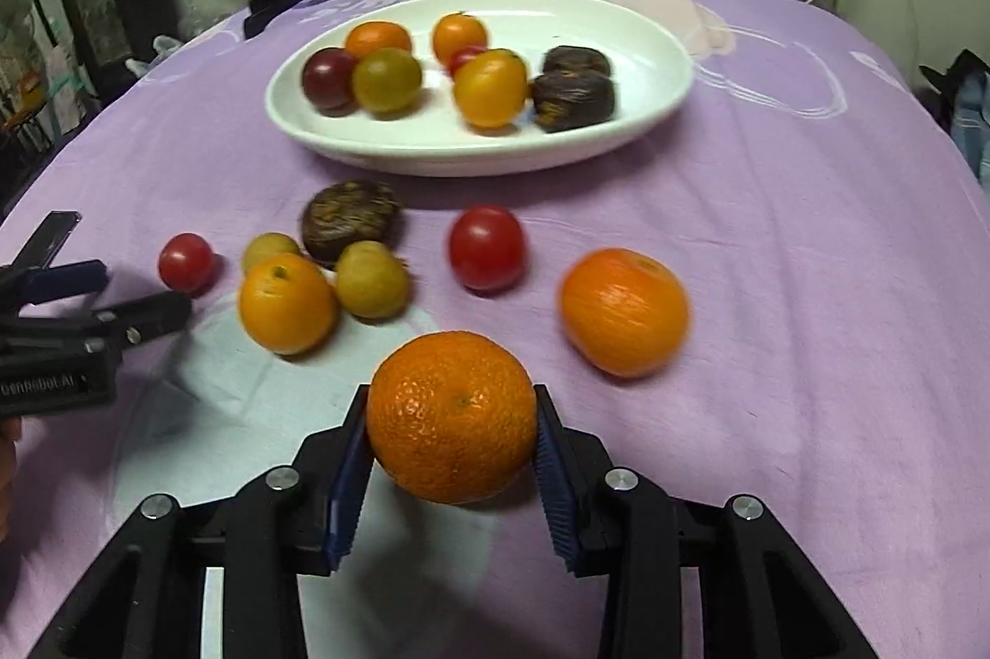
If a printer prints this photo starting from its top edge, which of the small red tomato at [186, 262] or the orange mandarin at [453, 417] gets printed first? -> the small red tomato
If you stuck a marker halfway between the orange mandarin at [453, 417] and the small red tomato at [186, 262], which side of the marker would the small red tomato at [186, 262] be on, left or right? -> left
Which side of the orange tomato at [286, 303], left or right in the image, would need padding to protect it from a sideways knock against the orange mandarin at [453, 417]? -> right
If the orange tomato at [286, 303] must end up exactly halfway across the photo, which way does it travel, left or right? -> right
